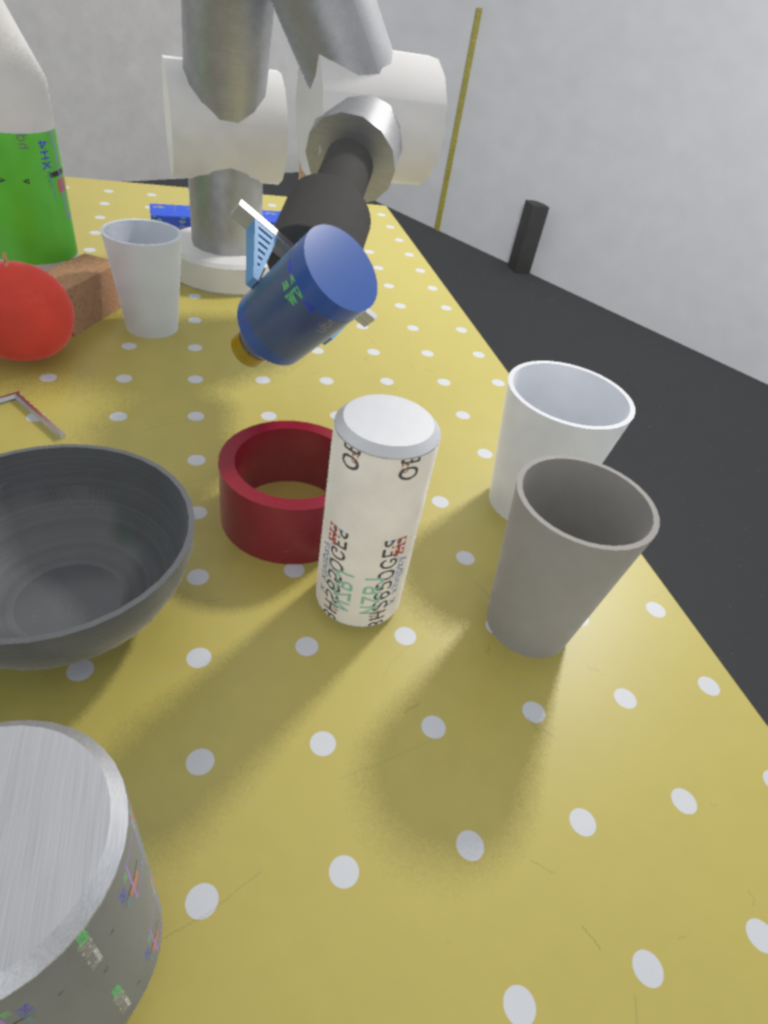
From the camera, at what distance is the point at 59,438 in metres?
0.46

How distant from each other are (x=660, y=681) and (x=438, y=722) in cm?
14.6

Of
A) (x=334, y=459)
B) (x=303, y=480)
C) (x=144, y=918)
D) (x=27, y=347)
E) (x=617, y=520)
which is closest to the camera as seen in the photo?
(x=144, y=918)

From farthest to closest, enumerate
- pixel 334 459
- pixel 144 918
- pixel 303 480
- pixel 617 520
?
pixel 303 480, pixel 617 520, pixel 334 459, pixel 144 918

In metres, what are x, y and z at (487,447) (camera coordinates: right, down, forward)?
(0.091, -0.057, 0.532)

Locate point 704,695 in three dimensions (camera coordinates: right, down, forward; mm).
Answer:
(193, 111, 365)

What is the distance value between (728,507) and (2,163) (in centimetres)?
195.1

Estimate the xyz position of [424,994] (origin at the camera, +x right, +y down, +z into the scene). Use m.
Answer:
(0.016, 0.189, 0.237)

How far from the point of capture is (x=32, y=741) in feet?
0.59

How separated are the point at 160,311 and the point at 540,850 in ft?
1.75

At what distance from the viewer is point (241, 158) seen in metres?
0.61

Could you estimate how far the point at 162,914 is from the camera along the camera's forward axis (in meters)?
0.24

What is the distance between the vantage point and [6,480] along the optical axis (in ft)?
1.15

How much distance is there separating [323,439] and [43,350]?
0.881ft

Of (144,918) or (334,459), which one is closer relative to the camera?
(144,918)

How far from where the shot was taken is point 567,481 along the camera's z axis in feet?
1.16

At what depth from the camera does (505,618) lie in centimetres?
35.8

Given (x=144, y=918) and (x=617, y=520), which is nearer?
(x=144, y=918)

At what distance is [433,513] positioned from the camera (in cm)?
45.5

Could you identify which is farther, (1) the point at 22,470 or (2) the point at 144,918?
(1) the point at 22,470

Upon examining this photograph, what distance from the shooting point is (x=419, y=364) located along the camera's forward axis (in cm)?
63.0

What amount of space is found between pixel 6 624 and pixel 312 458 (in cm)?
21.5

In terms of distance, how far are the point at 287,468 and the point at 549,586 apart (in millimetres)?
218
